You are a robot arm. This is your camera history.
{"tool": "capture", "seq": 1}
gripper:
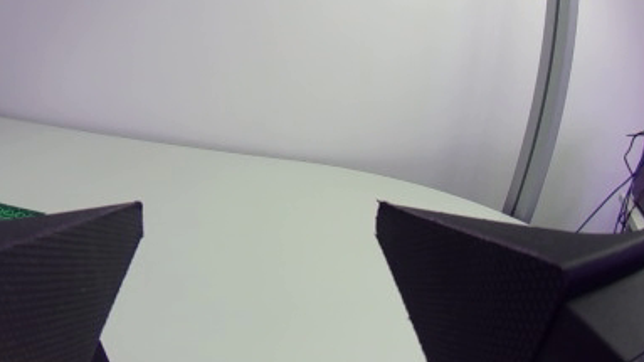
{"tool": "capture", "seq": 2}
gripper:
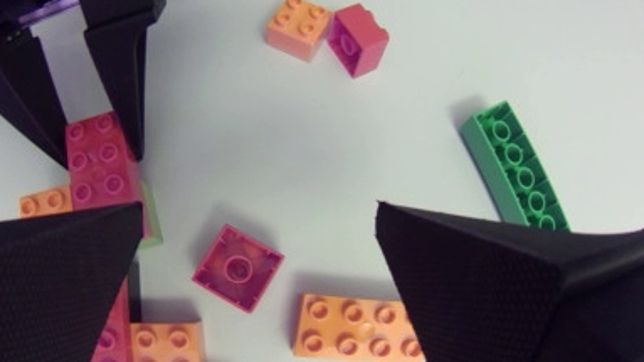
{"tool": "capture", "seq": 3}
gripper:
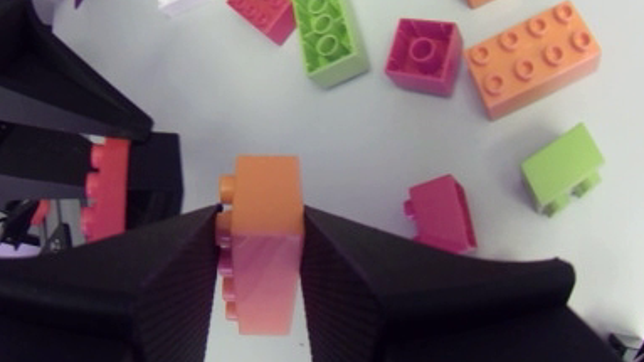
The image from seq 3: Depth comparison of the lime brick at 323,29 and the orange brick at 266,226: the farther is the lime brick.
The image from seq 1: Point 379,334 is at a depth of 13.7 inches.
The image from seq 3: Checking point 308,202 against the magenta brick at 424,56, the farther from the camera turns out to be point 308,202.
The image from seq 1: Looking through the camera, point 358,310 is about 15.0 inches away.
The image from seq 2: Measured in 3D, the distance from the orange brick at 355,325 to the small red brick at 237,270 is 2.4 inches.
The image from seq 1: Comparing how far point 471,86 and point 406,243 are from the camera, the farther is point 471,86.
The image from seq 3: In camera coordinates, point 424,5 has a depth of 7.9 inches.
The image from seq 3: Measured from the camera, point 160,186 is 5.2 inches away.
